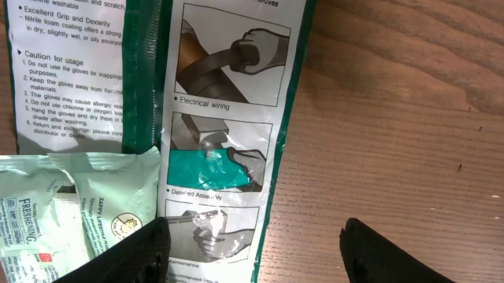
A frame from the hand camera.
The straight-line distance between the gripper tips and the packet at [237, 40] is 83 mm.
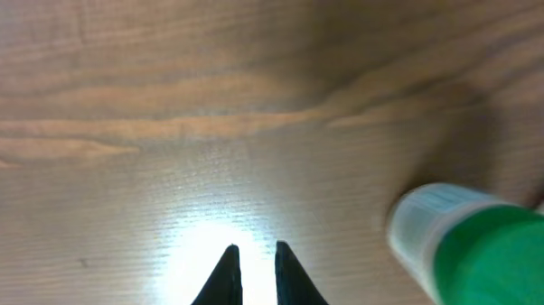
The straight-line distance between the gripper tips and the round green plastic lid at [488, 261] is 109 mm.
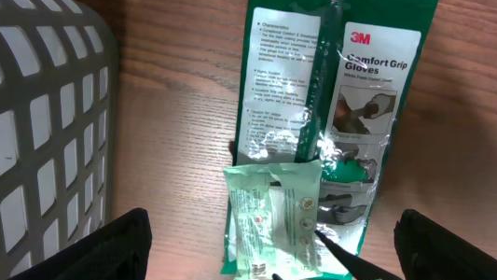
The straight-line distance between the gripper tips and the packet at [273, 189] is 163 mm.
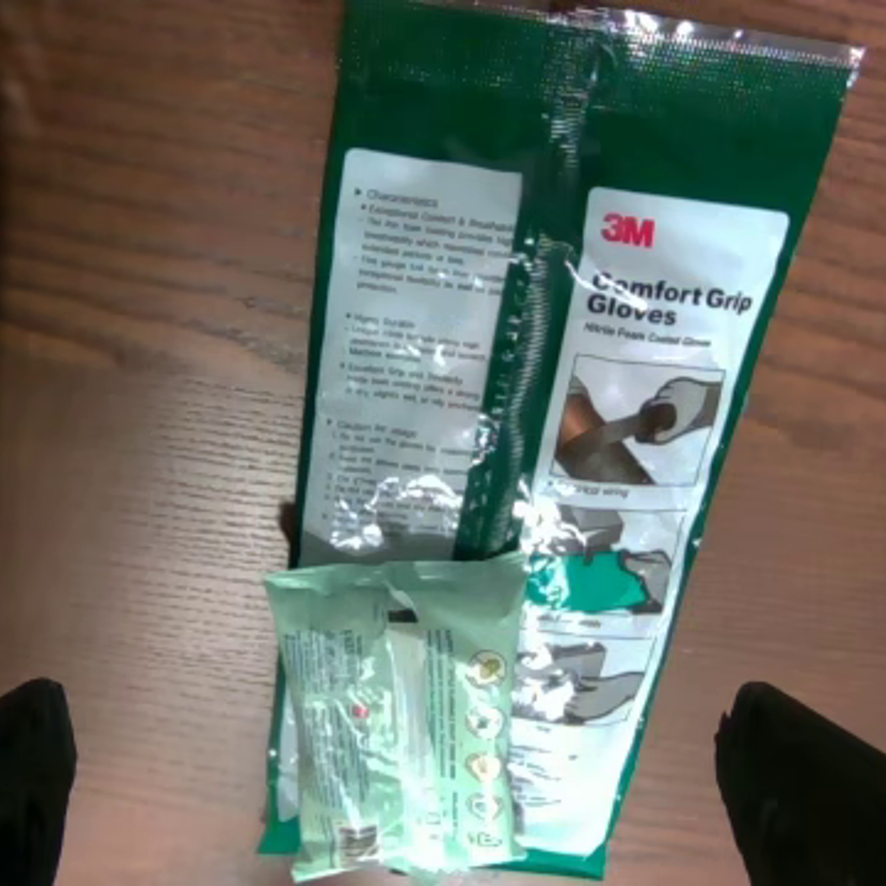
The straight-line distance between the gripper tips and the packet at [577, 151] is 181 mm.
